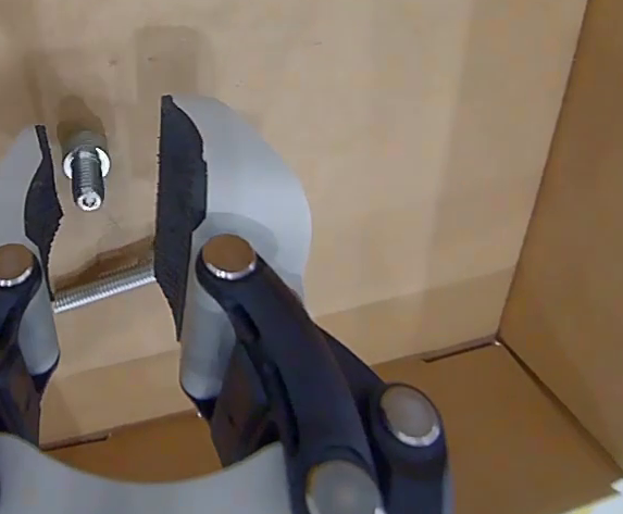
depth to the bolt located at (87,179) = 4.6 inches
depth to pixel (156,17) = 4.3 inches
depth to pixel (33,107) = 4.4 inches
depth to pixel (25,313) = 3.0 inches
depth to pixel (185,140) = 4.0 inches
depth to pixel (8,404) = 2.8 inches
